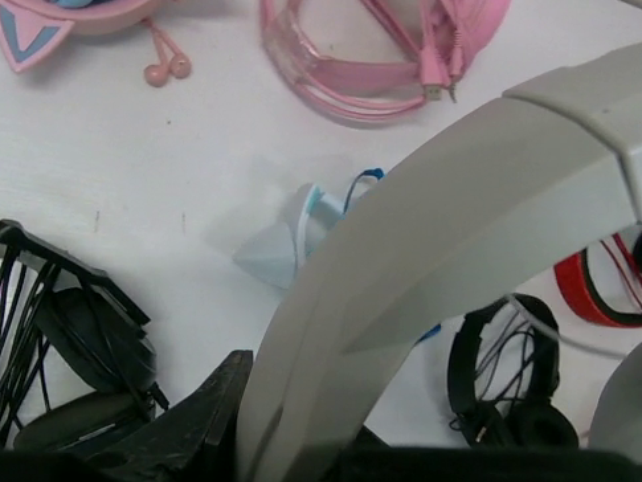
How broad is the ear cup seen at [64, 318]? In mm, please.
44 millimeters.

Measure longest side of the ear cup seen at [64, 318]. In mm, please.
85 millimeters.

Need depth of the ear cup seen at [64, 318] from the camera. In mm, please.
317 millimeters.

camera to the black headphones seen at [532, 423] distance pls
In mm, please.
494 millimeters.

